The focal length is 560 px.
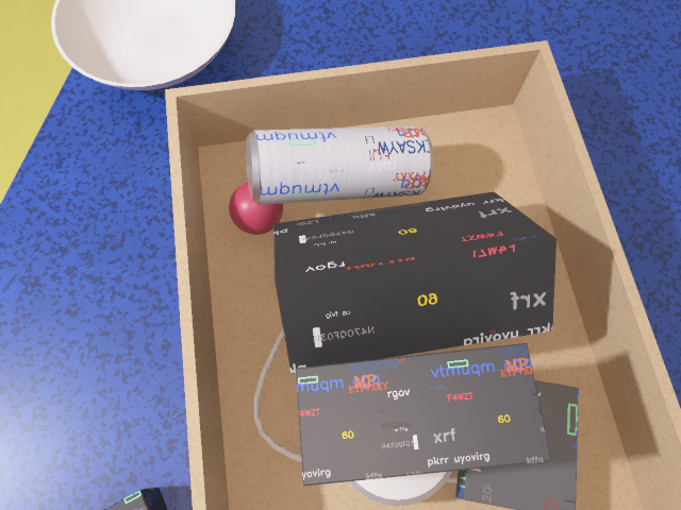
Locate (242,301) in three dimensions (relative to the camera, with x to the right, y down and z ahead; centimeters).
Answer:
(-7.8, 3.6, 44.0)

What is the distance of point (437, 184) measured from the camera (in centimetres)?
47.8

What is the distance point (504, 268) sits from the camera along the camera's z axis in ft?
1.10

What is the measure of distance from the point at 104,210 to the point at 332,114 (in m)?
0.21

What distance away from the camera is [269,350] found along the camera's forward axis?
427mm

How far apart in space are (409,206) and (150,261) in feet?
0.70

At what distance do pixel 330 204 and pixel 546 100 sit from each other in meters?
0.19

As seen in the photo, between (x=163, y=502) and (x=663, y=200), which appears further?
(x=663, y=200)

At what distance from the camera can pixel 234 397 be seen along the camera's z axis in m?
0.41

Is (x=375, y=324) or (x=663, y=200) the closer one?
(x=375, y=324)

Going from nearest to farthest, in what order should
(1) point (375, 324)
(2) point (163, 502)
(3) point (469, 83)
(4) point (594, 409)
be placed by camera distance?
(1) point (375, 324) → (2) point (163, 502) → (4) point (594, 409) → (3) point (469, 83)

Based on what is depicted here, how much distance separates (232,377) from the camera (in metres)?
0.42

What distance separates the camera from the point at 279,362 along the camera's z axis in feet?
1.39

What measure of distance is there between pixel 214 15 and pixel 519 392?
430 mm

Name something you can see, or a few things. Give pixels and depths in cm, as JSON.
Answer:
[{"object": "bowl", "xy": [140, 38], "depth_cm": 52.7}, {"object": "ball", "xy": [252, 213], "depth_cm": 42.4}, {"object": "can", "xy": [337, 164], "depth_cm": 39.3}, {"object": "box", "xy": [419, 414], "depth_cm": 29.5}]

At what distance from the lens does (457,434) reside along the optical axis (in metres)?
0.29

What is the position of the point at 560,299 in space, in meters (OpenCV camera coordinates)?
(0.174, 0.035, 0.443)

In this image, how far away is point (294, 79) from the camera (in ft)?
1.40
